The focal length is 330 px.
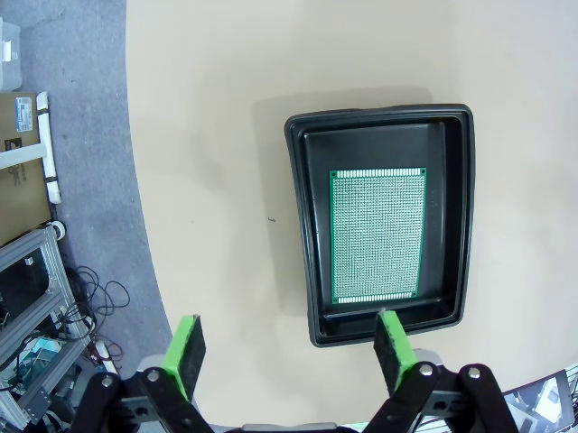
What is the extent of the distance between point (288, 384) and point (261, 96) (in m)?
0.287

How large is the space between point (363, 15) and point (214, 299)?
0.272 m

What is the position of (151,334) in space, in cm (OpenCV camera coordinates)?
(-64.1, 52.5, 135.6)

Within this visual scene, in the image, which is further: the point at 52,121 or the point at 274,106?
the point at 52,121

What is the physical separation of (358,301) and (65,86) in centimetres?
135.3

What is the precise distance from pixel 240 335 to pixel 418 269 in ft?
0.586

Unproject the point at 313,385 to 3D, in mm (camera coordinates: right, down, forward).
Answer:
(27, 179, 323)

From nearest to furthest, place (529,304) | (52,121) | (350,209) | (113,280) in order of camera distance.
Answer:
(350,209), (529,304), (52,121), (113,280)

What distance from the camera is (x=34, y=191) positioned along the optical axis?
1.031 metres

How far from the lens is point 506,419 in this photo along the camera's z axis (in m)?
0.072

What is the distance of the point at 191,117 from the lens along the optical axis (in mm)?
237

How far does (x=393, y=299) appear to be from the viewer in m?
0.283

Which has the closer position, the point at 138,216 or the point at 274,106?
the point at 274,106

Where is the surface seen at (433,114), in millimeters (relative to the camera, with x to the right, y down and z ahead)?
(101, -75, 205)

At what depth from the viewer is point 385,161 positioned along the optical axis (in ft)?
0.800

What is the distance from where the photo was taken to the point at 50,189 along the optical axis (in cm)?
109.8

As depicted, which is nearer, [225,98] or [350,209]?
[225,98]

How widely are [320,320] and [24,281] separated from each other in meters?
1.285

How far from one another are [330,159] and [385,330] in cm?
14.4

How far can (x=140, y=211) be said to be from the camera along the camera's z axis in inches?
45.76

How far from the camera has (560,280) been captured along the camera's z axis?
27.9 cm

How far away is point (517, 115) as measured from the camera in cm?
22.7

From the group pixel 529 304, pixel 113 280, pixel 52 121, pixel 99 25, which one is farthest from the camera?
pixel 113 280
